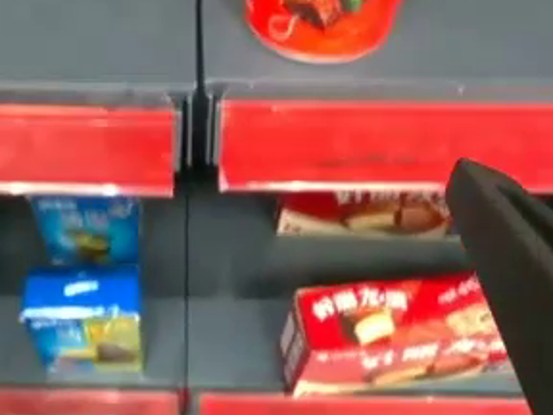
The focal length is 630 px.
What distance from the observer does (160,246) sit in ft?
2.25

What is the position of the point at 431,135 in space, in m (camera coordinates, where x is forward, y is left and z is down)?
(0.282, -0.064, -0.031)

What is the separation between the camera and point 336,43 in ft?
0.88

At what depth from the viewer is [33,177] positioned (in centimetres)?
26.9

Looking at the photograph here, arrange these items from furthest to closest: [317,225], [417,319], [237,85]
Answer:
[317,225], [417,319], [237,85]

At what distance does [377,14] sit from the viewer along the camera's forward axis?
0.27 m

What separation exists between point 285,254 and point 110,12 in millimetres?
452

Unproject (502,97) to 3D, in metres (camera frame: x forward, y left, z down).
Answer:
(0.281, -0.092, -0.046)

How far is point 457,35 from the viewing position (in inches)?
11.67

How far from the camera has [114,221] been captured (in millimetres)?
574

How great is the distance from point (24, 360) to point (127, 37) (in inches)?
16.94

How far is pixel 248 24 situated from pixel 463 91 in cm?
9.7

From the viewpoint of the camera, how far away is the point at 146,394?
609mm

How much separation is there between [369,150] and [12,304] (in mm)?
477

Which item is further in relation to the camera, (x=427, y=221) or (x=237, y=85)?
(x=427, y=221)

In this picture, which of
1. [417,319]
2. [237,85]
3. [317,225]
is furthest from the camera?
[317,225]

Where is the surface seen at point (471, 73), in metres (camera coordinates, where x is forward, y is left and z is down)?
(0.283, -0.081, -0.057)

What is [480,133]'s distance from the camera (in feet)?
0.94

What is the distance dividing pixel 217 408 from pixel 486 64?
0.45 m

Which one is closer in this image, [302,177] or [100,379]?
[302,177]

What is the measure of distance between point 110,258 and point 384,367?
27.8cm

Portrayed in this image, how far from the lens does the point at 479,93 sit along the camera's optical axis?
0.28 metres
